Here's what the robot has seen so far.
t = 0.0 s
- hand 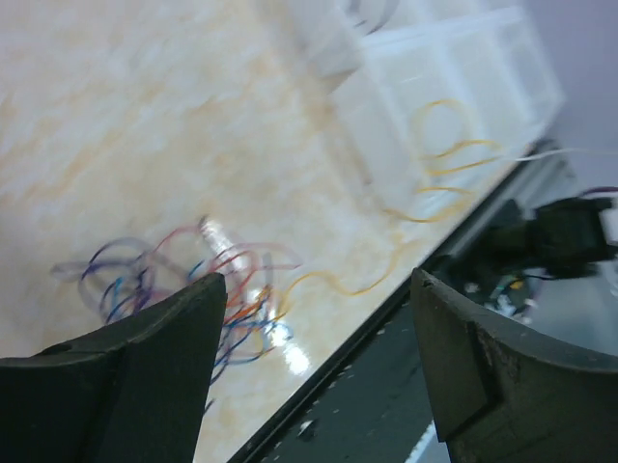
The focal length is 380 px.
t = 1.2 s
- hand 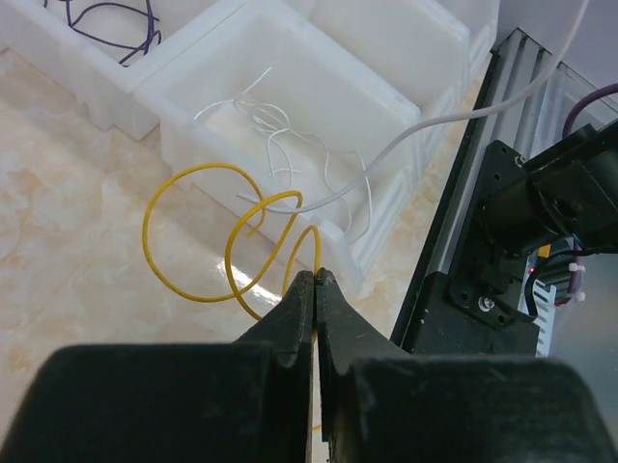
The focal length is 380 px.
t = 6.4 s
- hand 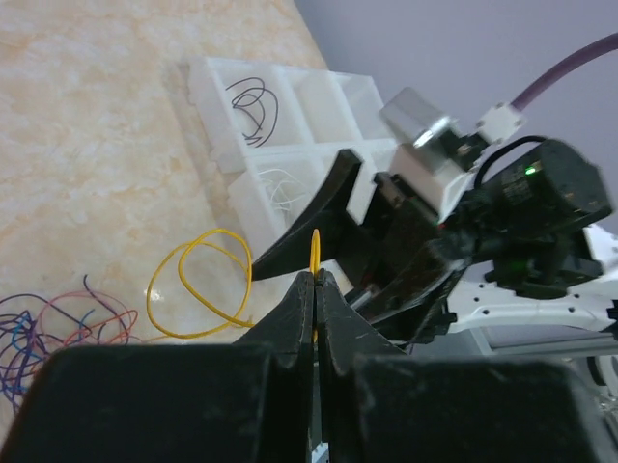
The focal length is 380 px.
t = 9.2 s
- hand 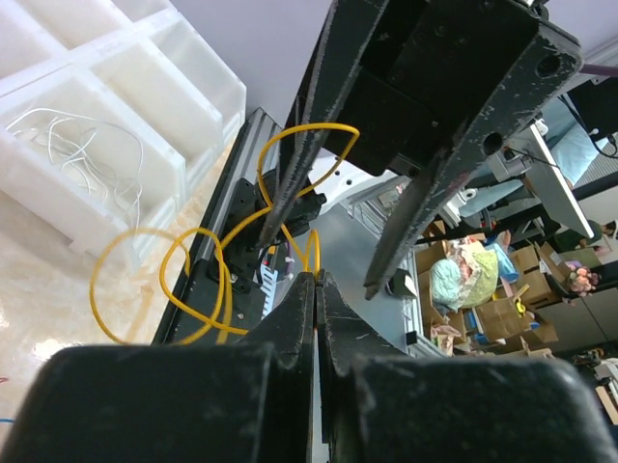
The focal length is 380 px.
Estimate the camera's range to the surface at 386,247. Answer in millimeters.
164 mm
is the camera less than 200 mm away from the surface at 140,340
no
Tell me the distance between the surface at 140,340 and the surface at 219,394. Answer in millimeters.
413 mm
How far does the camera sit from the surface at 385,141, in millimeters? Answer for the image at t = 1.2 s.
280 mm
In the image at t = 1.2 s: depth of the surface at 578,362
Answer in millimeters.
347 mm
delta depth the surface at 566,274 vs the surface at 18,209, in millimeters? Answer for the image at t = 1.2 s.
141 mm
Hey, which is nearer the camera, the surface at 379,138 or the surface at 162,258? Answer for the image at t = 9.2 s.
the surface at 379,138
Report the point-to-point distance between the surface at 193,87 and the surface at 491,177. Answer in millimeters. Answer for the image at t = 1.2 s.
296 mm
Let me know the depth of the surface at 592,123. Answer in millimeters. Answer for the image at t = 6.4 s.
598 mm
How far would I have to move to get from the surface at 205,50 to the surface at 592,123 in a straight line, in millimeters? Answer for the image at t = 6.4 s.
627 mm
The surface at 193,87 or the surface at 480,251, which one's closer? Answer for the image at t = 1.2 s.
the surface at 193,87
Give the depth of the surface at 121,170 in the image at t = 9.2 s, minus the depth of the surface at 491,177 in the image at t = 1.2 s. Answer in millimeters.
64 mm
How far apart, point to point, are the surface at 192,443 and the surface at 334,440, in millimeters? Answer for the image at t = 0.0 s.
266 mm
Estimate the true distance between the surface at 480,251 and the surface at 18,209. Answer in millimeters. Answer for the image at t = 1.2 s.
355 mm
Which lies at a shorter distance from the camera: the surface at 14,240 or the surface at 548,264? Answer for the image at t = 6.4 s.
the surface at 548,264
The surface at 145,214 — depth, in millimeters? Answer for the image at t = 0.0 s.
296 mm
